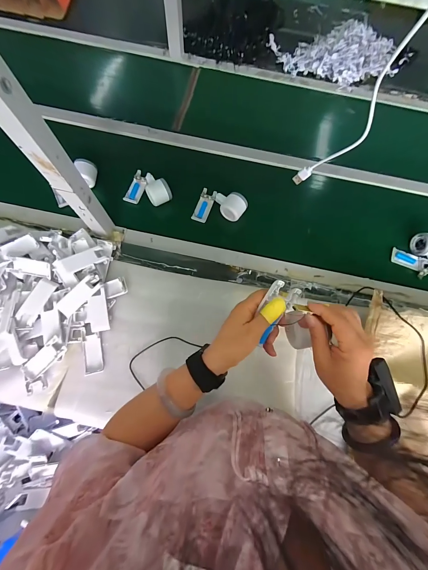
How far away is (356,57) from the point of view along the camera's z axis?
83.4 cm

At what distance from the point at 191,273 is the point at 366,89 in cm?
86.7

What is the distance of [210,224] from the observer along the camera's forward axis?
678 millimetres

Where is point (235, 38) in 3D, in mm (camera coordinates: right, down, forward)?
(73, -856, 870)

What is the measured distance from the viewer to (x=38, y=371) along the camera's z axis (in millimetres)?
530

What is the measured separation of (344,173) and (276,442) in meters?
0.79

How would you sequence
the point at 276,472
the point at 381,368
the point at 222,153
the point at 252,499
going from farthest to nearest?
1. the point at 222,153
2. the point at 381,368
3. the point at 276,472
4. the point at 252,499

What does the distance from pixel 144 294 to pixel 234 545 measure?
1.622 feet

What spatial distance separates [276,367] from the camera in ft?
1.89

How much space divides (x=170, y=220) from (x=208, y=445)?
53.8 centimetres

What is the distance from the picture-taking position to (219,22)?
872mm

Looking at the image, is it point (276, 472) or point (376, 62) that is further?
point (376, 62)

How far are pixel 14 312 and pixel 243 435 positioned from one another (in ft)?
1.70

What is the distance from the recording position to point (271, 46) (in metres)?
0.88

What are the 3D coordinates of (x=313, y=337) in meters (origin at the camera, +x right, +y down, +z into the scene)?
(0.128, 0.067, 0.321)

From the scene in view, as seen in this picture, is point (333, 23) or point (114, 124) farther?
point (333, 23)

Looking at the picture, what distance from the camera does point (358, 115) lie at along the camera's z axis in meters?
0.86

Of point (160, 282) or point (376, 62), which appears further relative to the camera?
point (376, 62)

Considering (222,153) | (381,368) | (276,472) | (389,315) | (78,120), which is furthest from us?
(222,153)

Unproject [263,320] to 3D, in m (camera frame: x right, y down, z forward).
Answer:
(0.063, 0.046, 0.323)

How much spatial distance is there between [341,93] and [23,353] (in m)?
1.19

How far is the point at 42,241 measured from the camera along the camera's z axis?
0.60 m

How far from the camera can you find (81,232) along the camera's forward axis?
1.951ft
